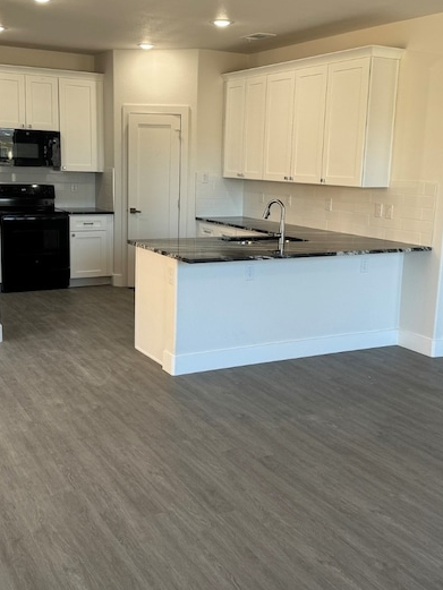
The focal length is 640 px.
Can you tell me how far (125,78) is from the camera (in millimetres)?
7208

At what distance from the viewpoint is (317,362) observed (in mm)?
5144

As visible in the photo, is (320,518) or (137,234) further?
(137,234)

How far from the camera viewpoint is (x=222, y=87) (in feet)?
23.9

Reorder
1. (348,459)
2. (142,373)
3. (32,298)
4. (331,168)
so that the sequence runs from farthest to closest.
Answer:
(32,298) → (331,168) → (142,373) → (348,459)

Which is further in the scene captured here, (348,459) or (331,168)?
(331,168)

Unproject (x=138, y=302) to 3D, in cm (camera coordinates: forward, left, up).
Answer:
(522, 68, -6)

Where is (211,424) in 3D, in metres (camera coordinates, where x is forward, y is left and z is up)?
(3.85, 0.06, -0.77)

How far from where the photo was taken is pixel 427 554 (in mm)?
2643

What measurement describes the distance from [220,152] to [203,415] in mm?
4274

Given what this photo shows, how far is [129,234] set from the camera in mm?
7525

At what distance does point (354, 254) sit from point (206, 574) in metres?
3.10

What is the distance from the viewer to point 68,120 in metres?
7.41

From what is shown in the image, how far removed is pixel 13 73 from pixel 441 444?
235 inches

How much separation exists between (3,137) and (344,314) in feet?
14.2

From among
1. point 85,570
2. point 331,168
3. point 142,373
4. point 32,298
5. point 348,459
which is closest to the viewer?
point 85,570

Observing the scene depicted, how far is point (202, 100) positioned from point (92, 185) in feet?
6.07

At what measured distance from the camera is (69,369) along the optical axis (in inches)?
187

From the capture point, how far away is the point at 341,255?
506 centimetres

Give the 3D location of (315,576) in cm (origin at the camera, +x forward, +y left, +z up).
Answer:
(247, -36, -107)

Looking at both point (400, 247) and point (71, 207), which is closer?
point (400, 247)

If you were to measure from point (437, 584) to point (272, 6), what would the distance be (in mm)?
4157

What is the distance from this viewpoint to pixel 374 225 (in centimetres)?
577
